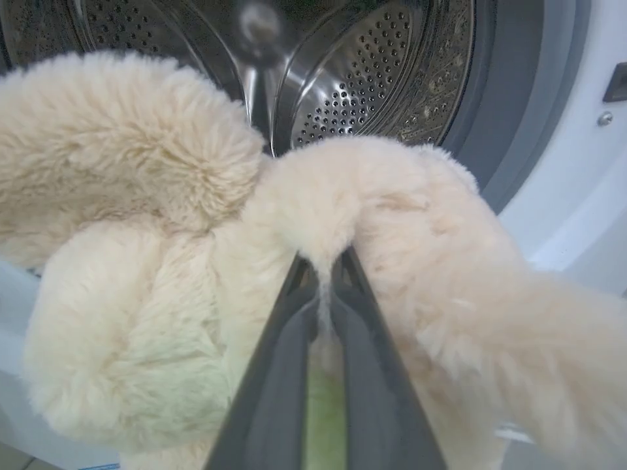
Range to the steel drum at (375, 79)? Approx. 49.7 centimetres
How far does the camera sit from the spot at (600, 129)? Approx. 18.5 centimetres
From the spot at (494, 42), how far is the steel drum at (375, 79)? Approx. 33.6 centimetres
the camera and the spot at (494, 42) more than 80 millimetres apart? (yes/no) Yes
